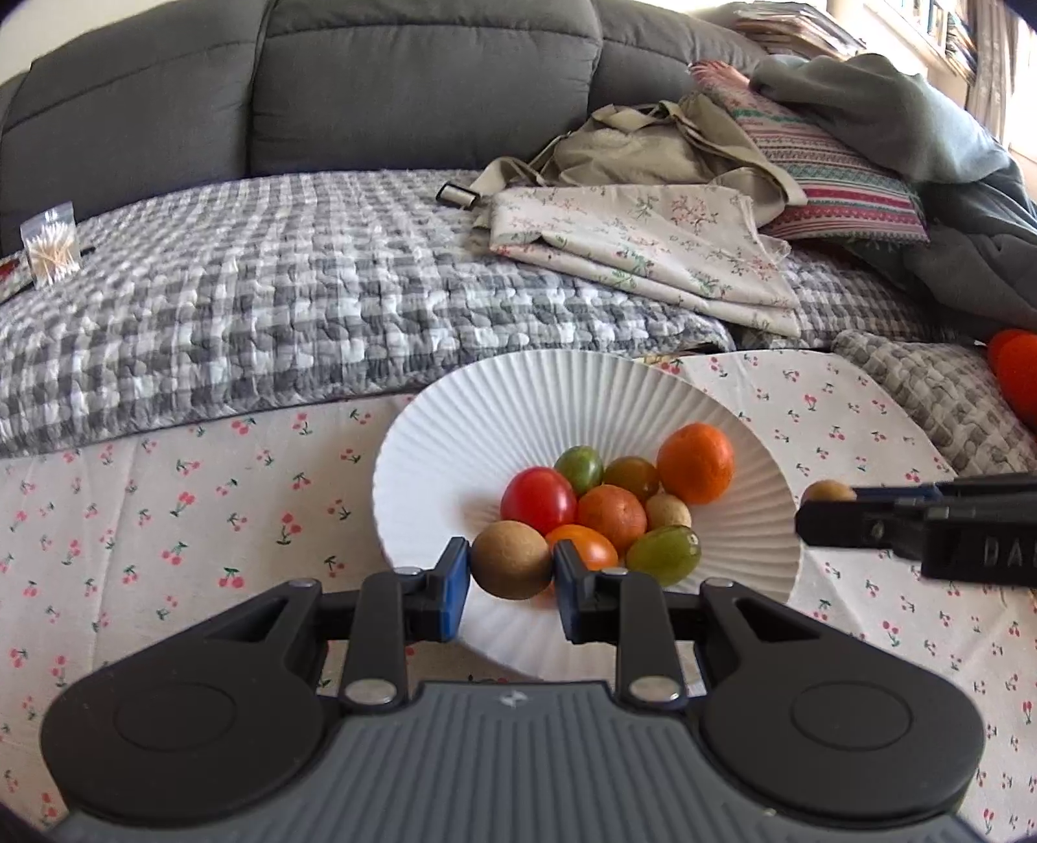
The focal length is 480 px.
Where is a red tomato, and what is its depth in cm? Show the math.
Pixel: (538, 498)
Endpoints: (507, 487), (575, 512)
Size in pixels = √((575 - 507)² + (512 - 487)²) = 72 px
True size ≈ 3.4 cm
Depth = focal length × true size / size in pixels = 480 × 3.4 / 72 = 22.7 cm
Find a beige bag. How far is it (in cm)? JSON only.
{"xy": [689, 141], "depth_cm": 57.0}
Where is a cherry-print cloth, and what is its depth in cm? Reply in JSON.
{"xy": [131, 539], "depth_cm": 21.1}
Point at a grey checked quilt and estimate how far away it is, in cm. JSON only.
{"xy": [239, 297], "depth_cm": 29.9}
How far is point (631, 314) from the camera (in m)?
0.37
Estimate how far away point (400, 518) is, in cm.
20.6
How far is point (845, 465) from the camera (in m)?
0.30
